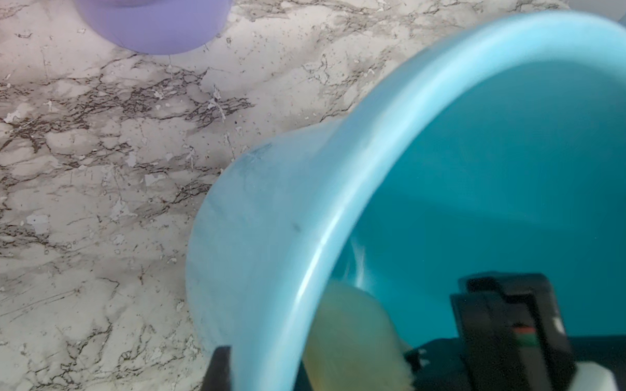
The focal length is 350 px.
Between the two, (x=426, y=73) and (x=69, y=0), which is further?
(x=69, y=0)

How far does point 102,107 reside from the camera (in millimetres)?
268

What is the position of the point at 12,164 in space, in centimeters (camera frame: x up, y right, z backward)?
(2.1, -23.1, -22.9)

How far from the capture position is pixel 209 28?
30.2 cm

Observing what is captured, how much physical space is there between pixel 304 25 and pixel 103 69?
22.1 cm

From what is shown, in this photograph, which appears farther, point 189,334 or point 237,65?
point 237,65

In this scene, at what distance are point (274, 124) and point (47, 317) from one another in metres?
0.234

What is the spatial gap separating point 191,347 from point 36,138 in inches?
7.72

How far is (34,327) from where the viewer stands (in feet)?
0.699

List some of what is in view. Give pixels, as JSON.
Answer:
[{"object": "pale yellow cloth", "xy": [359, 374]}, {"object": "bucket", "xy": [498, 180]}]

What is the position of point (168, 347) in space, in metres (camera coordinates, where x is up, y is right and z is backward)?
(-0.102, -0.105, -0.245)

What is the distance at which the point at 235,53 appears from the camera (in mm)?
337

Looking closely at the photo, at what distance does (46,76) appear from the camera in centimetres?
25.5

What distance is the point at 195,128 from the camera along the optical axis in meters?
0.298

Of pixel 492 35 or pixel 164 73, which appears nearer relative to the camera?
pixel 492 35

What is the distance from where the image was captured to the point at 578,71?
0.344 feet

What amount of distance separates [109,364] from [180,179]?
0.443ft

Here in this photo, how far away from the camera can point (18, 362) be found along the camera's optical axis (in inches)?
8.07
